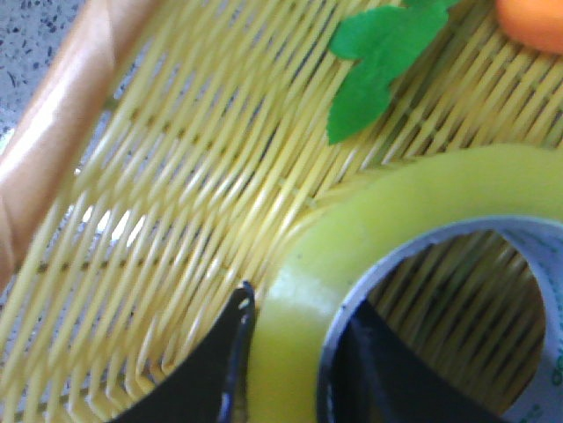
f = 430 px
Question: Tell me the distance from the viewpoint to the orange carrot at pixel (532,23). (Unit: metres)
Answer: 0.122

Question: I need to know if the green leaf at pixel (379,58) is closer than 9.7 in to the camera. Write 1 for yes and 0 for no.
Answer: 1

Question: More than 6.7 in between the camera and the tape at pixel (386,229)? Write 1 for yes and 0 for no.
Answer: 0

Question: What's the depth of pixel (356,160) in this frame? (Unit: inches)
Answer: 5.8

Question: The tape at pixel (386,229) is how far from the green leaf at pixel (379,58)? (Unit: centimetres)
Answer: 7.6

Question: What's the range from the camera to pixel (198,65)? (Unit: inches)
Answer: 4.4

